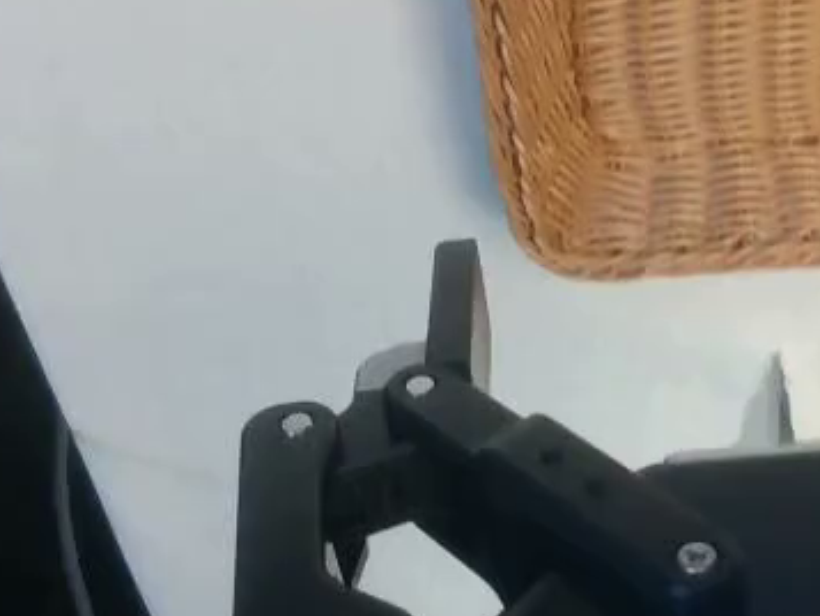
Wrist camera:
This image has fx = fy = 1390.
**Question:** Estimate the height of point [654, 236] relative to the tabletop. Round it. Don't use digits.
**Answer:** four centimetres

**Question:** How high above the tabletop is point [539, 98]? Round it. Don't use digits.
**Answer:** four centimetres

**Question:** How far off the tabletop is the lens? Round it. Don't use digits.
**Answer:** fifty-one centimetres

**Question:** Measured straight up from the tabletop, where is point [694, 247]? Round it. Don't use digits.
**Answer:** five centimetres

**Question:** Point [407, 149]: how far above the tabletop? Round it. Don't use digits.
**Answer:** zero centimetres

